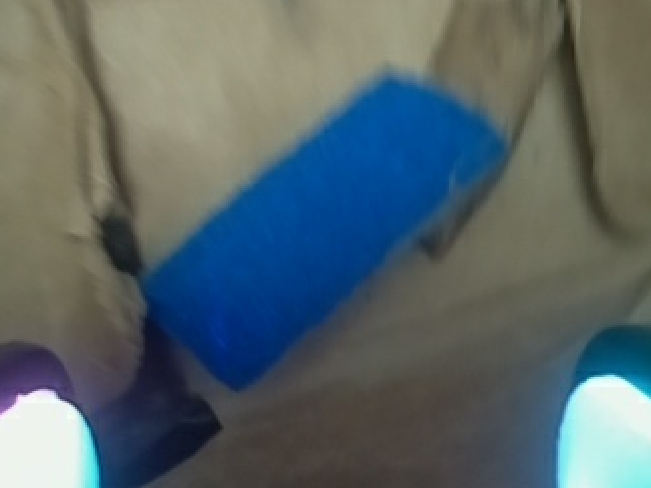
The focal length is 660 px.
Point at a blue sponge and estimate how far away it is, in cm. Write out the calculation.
Pixel: (401, 157)
Endpoints: (182, 342), (459, 105)
Size in the image = √((459 - 182)² + (342 - 105)²) = 365 px
Actual size ≈ 6.5 cm
Depth = focal length · actual size / size in the image = 660 · 6.5 / 365 = 11.8 cm
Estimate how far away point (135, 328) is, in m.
0.130
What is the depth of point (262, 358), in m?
0.117
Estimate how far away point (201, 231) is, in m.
0.121
